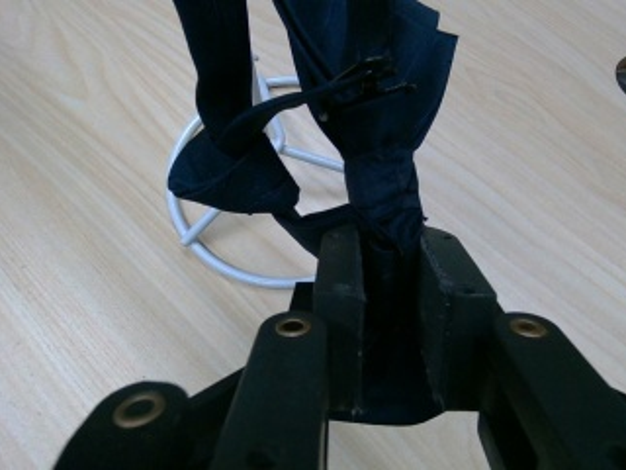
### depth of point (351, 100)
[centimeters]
8.7 cm.

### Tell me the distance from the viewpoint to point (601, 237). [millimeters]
234 mm.

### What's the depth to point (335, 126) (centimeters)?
9.0 cm.

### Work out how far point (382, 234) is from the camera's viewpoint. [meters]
0.094 m.

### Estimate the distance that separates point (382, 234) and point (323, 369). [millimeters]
41 mm.

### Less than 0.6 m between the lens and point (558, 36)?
Yes.

